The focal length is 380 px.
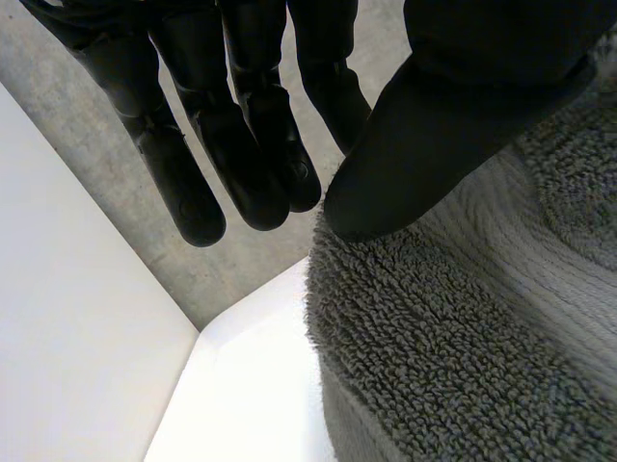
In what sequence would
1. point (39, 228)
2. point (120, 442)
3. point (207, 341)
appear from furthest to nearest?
point (207, 341) > point (39, 228) > point (120, 442)

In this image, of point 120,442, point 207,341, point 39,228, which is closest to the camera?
point 120,442

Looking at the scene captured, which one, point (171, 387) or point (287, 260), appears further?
point (287, 260)

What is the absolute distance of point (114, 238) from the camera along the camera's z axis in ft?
1.954

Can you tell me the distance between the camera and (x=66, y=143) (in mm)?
590

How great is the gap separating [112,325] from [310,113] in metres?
0.422

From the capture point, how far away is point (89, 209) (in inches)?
22.77

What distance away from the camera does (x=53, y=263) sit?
1.469 ft

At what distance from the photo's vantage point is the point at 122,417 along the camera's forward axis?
396 mm

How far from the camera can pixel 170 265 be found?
0.642 metres

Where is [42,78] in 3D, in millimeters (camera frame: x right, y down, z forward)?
(-404, -237, 568)

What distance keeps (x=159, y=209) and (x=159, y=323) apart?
0.186 metres

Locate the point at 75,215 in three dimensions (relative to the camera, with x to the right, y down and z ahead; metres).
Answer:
(-0.337, -0.028, 0.541)

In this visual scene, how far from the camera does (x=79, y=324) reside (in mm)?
425

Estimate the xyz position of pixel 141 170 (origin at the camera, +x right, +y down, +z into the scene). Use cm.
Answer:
(-27.1, -10.2, 60.7)

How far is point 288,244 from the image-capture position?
25.57 inches

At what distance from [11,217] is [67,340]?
16.1 centimetres

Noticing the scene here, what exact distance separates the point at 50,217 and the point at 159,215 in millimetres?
162

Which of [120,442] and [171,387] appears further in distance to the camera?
[171,387]

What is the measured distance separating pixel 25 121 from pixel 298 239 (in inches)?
17.81

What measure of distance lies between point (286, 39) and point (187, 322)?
488mm

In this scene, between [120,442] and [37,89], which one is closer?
[120,442]

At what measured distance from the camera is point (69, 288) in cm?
44.7
